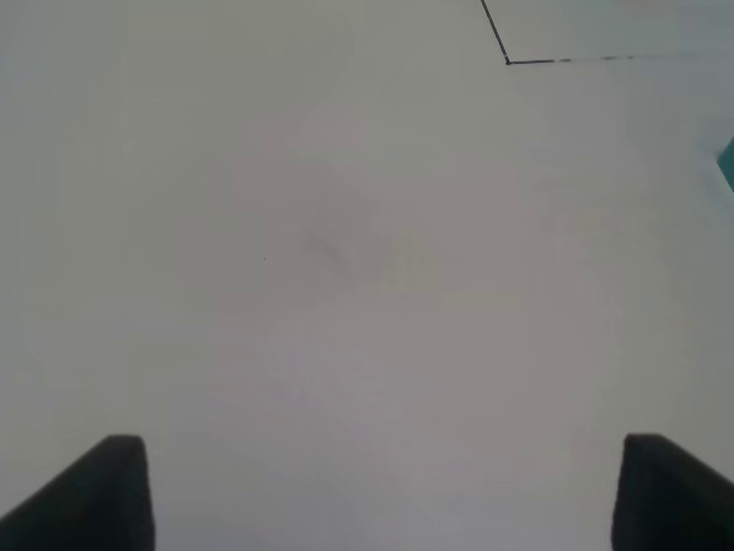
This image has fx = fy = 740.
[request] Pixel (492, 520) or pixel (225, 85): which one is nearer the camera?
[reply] Pixel (492, 520)
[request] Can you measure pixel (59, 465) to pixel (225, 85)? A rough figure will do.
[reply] 260 millimeters
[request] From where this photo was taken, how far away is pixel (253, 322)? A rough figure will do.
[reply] 390 millimeters
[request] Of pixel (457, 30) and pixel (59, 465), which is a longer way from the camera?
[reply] Pixel (457, 30)
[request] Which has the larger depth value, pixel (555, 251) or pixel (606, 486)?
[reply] Pixel (555, 251)
